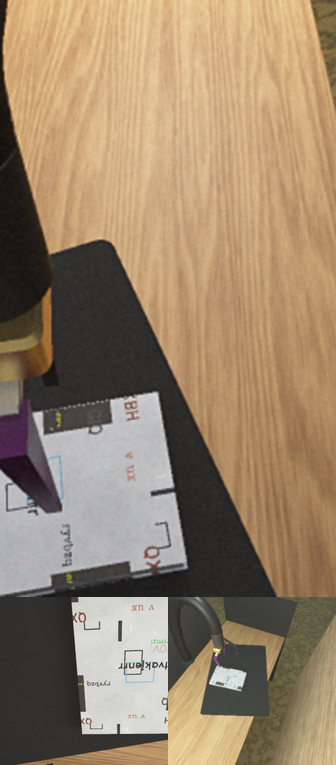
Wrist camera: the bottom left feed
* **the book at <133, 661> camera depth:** 19.8 cm
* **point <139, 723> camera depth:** 22.8 cm
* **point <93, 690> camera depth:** 21.7 cm
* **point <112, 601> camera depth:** 17.6 cm
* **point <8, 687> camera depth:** 24.2 cm
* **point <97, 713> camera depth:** 22.9 cm
